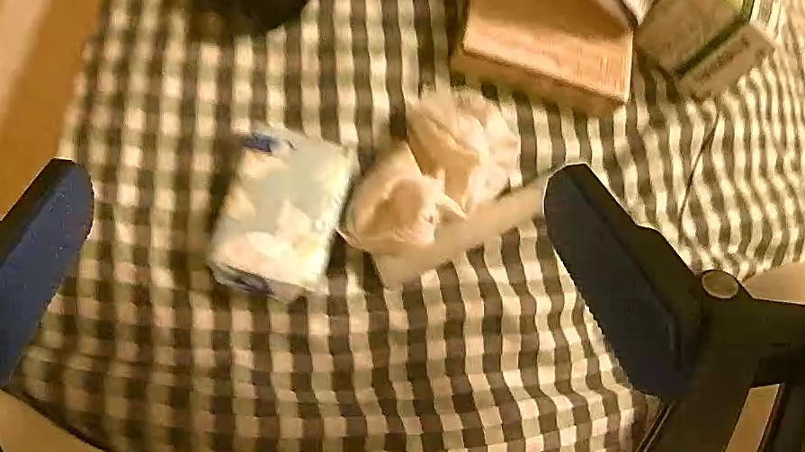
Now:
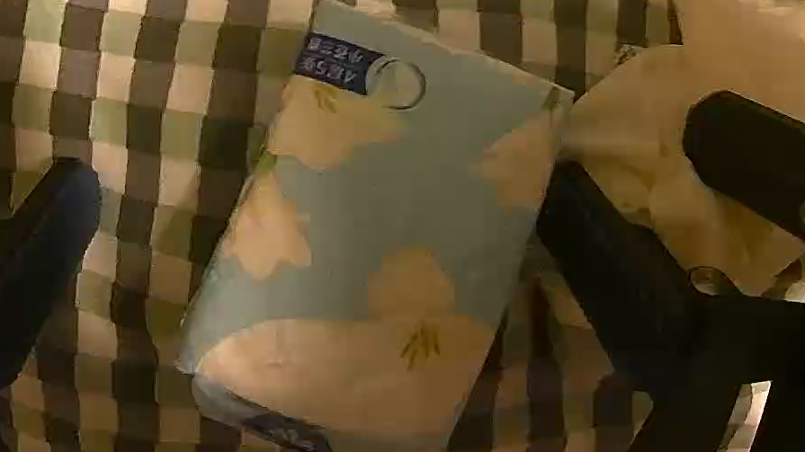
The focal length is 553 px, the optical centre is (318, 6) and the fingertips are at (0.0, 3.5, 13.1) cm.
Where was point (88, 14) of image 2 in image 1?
[151, 135]
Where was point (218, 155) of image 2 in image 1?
[215, 187]
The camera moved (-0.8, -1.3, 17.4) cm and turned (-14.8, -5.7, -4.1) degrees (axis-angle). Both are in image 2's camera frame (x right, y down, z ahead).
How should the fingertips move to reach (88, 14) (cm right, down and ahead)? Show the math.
Match in image 1: (151, 135)
Lens distortion: small
With the camera's turn undone = (151, 135) rotated by (14.8, 5.7, 4.1) degrees = (209, -21)
Disparity in x = 209 - 88 = 121 px
Pixels from centre = 209 - 318 = -109 px
Depth = (focal length * move right - pixels from centre * move ahead) / disparity = (553 * (-0.8) - (-109) * 17.4) / 121 = (-442.4 - (-1896.6)) / 121 = 1454.2 / 121 = 12.0 cm
Right of the camera: about -5.4 cm
Down from the camera: about 0.2 cm
Offset = (right, down, depth) - fingertips = (-5.4, 0.2, 12.0) - (0.0, 3.5, 13.1) = (-5.4, -3.3, -1.1) cm
Between the fingers? no
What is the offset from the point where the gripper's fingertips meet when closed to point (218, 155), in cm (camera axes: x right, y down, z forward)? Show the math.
Match in image 1: (215, 187)
Lens distortion: too large to triangulate
Depth by eye: about 11.1 cm
Right of the camera = (x - centre x) * depth / focal length = (218 - 318) * 11.1 / 553 = -2.0 cm
Down from the camera = (y - centre y) * depth / focal length = (155 - 6) * 11.1 / 553 = 3.0 cm
Offset = (right, down, depth) - fingertips = (-2.0, 3.0, 11.1) - (0.0, 3.5, 13.1) = (-2.0, -0.5, -2.0) cm
Between the fingers? maybe
